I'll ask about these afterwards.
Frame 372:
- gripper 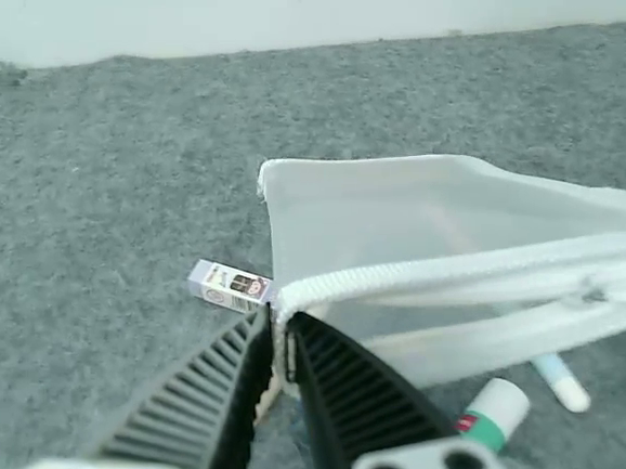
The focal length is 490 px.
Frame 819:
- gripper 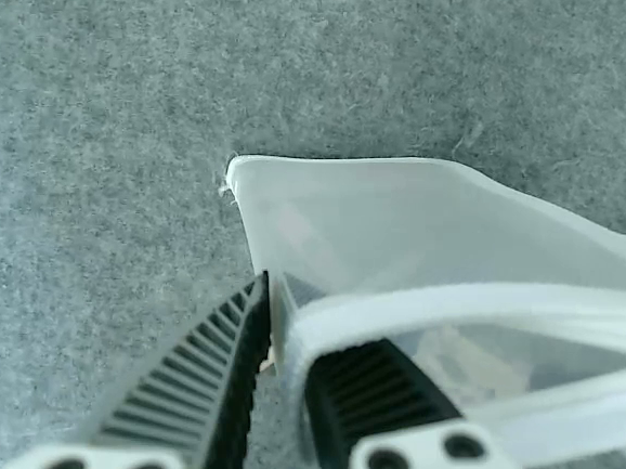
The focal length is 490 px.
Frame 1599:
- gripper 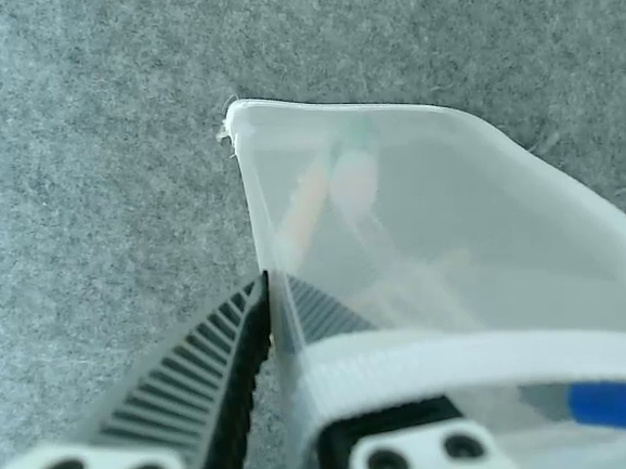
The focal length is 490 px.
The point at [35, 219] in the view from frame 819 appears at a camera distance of 10.6 in.
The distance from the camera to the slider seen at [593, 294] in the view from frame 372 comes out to 6.6 in.
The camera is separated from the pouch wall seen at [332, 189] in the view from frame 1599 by 8.0 in.
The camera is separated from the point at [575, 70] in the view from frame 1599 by 11.1 in.
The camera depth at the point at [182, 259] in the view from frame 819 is 10.9 in.
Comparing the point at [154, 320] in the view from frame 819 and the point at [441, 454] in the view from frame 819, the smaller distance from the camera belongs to the point at [441, 454] in the view from frame 819.
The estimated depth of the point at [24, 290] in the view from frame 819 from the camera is 10.5 in.
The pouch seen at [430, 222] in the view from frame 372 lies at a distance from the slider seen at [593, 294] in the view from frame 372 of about 4.0 in.
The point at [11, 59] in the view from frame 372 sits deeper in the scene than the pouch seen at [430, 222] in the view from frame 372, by 6.8 in.
